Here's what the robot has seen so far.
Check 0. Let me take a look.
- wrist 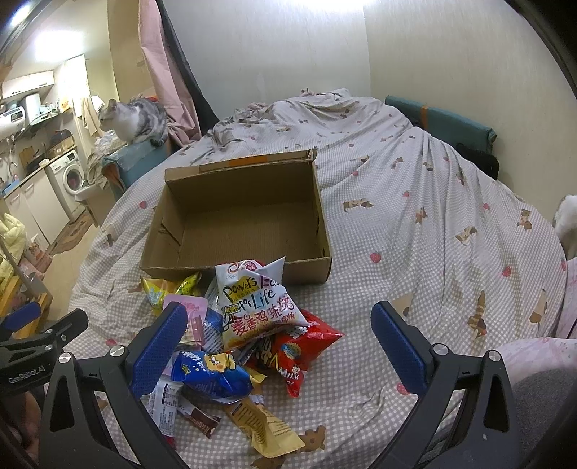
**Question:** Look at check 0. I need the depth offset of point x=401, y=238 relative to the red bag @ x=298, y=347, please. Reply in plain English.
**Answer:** Just about 164 millimeters.

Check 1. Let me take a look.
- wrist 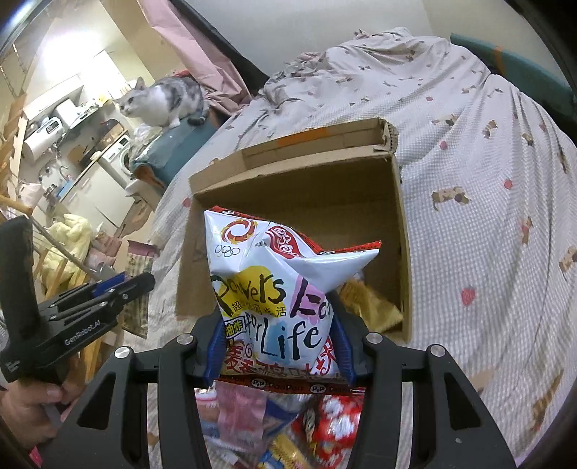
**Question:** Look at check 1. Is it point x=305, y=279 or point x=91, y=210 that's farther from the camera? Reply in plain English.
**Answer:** My answer is point x=91, y=210.

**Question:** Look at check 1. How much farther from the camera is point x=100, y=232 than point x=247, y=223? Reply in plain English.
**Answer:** About 1637 millimeters.

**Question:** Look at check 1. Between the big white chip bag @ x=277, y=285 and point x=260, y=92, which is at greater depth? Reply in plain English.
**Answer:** Point x=260, y=92, I'd say.

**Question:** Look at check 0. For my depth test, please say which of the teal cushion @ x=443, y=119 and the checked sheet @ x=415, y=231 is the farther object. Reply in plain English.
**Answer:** It's the teal cushion.

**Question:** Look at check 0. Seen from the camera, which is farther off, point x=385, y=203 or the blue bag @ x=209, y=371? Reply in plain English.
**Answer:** Probably point x=385, y=203.

